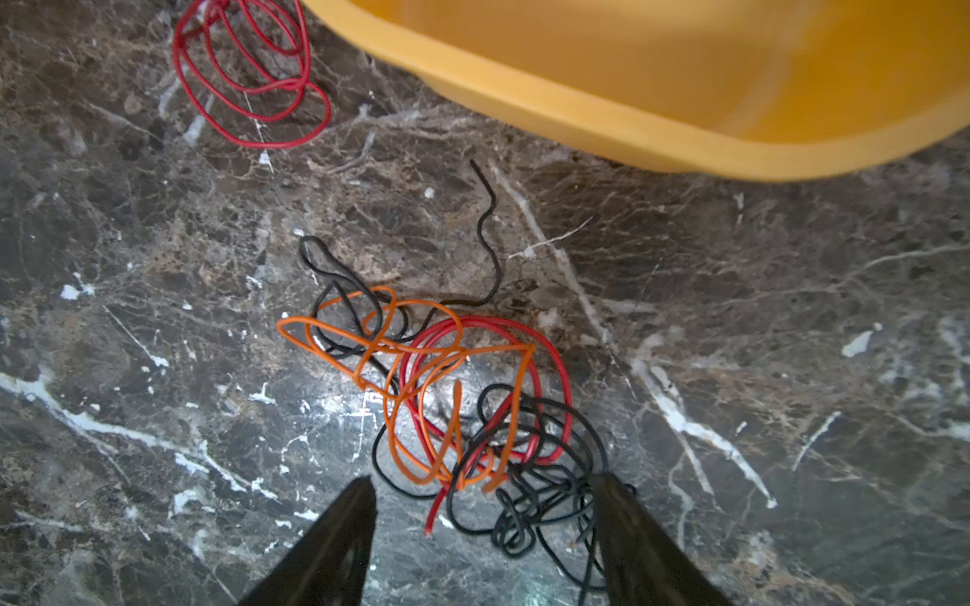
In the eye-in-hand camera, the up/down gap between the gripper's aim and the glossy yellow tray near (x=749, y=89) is 9.6 cm up.
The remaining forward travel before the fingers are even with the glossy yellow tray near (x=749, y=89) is 6.7 cm.
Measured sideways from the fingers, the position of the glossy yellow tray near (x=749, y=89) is 8.9 cm to the right.
